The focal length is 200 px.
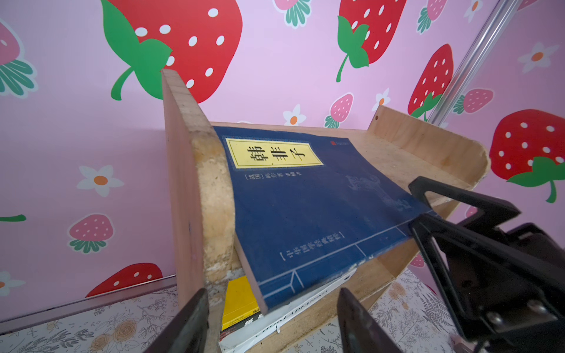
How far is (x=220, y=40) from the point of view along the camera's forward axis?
317 millimetres

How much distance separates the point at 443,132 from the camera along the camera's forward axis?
1.038 feet

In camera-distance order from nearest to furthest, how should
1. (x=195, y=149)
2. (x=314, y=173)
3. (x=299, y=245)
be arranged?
(x=195, y=149), (x=299, y=245), (x=314, y=173)

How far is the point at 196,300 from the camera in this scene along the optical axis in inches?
3.24

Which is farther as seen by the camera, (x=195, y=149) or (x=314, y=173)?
(x=314, y=173)

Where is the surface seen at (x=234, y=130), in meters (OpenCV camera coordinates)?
(-0.039, -0.050, 0.191)

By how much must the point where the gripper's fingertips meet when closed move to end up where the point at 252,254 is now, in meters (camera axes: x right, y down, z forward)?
(-0.010, -0.018, 0.007)

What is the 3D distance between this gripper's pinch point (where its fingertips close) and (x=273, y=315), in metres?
0.204

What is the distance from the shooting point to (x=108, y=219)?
1.282ft

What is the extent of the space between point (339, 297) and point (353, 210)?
77 millimetres

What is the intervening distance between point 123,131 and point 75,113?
58 millimetres

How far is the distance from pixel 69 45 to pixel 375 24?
0.522 m

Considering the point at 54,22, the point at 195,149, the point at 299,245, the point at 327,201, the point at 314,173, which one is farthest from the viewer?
the point at 54,22

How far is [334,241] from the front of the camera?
4.80 inches

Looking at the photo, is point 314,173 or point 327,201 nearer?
point 327,201

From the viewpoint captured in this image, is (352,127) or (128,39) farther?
(352,127)

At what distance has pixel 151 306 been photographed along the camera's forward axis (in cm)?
46.2

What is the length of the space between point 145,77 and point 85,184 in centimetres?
20.4

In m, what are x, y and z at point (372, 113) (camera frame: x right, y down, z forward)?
(0.274, -0.189, 0.551)

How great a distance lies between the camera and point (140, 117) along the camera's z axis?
12.84 inches

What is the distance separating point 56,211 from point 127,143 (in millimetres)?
168

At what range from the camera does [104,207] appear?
37.6 centimetres

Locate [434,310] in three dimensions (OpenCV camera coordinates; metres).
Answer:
(0.509, 0.367, 0.622)

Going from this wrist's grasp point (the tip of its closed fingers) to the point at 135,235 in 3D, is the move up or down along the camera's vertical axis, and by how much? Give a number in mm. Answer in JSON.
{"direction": "down", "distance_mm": 52}

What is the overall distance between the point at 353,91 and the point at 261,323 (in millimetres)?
493

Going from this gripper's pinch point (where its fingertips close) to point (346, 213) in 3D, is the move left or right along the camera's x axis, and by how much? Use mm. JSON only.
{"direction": "right", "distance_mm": 55}

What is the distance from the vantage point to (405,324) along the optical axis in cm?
56.1
